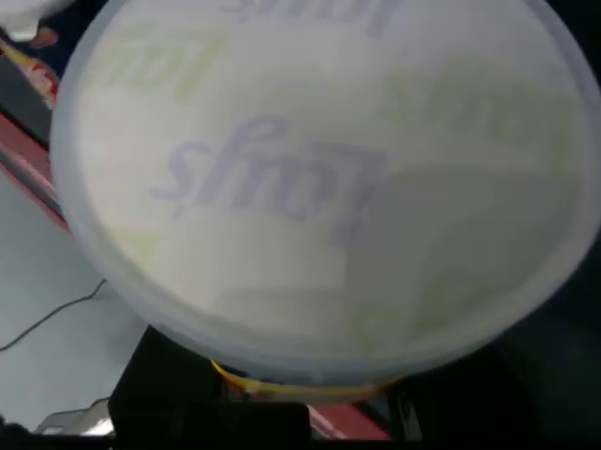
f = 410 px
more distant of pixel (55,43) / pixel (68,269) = pixel (68,269)
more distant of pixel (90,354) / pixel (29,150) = pixel (90,354)
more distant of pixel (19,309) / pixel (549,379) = pixel (19,309)
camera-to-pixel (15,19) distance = 7.2 inches
